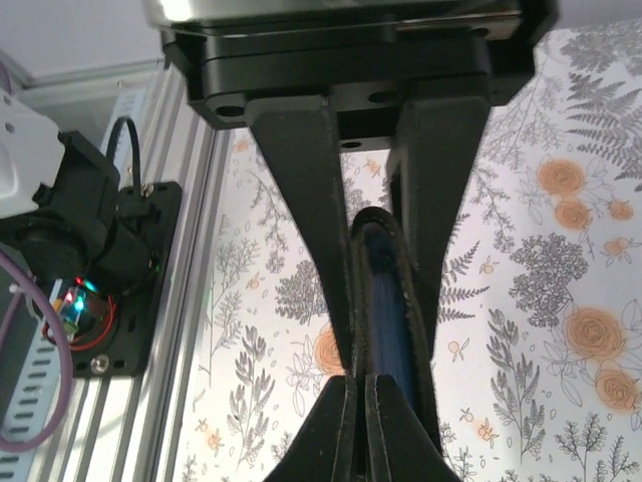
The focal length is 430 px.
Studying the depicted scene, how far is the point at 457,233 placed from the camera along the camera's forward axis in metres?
0.372

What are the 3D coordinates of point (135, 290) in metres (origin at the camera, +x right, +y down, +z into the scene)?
(-0.165, 0.045, 0.400)

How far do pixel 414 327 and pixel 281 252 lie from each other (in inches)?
11.97

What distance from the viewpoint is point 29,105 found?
59.9 cm

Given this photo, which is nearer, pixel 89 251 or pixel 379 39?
pixel 379 39

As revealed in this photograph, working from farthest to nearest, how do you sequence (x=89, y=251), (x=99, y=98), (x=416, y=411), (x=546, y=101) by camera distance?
1. (x=99, y=98)
2. (x=546, y=101)
3. (x=89, y=251)
4. (x=416, y=411)

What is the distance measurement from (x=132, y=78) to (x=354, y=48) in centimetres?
56.6

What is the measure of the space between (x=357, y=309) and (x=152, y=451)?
0.307m

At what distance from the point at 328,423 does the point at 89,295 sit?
0.392 meters

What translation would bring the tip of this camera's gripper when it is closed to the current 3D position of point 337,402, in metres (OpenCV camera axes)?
(-0.007, -0.006, -0.017)

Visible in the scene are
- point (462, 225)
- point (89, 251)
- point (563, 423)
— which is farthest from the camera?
point (462, 225)

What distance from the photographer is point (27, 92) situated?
616 millimetres

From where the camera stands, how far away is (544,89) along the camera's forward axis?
428mm

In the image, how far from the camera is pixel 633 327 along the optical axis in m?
0.301

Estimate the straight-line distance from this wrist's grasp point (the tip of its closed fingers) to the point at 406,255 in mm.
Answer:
39

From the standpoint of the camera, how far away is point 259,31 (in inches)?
4.05

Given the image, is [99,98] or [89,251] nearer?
[89,251]

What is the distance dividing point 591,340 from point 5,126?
417 mm

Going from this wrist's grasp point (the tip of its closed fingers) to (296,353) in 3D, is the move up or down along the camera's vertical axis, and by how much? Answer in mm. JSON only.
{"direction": "down", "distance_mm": 58}

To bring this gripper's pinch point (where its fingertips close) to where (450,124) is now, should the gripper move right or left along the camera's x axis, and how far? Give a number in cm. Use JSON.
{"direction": "right", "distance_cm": 2.1}

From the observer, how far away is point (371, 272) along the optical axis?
114mm

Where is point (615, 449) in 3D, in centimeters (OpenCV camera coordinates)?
(19.7, 13.9, 26.8)

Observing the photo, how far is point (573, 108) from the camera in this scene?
1.338ft

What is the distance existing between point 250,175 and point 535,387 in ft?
1.086

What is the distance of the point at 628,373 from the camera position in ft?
0.944

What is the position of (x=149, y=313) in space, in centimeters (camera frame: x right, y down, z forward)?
(-15.1, 6.5, 39.4)

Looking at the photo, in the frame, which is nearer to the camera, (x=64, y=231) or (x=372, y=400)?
(x=372, y=400)
